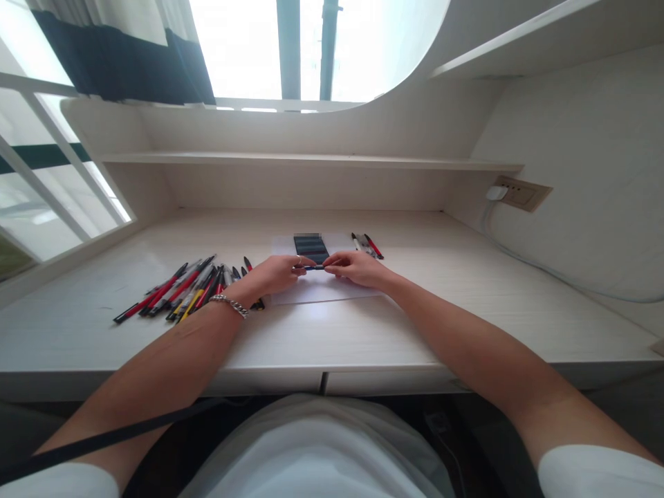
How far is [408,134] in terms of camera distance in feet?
2.112

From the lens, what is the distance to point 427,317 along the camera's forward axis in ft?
0.987

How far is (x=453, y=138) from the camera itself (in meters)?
0.629

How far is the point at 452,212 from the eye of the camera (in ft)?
2.803

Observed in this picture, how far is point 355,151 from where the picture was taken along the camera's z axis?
26.94 inches

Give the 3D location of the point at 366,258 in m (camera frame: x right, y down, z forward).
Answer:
(0.057, 0.022, 0.376)

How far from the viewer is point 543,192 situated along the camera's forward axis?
53.1 cm

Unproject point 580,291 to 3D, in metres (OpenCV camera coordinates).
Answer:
(0.494, 0.112, 0.470)

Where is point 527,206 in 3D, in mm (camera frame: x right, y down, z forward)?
(472, -136, 560)

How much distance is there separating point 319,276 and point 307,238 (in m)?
0.180

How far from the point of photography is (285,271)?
34.3 centimetres

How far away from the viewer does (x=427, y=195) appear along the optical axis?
0.885 m

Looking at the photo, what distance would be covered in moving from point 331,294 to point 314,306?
4.4 cm

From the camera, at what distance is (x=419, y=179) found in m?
0.879
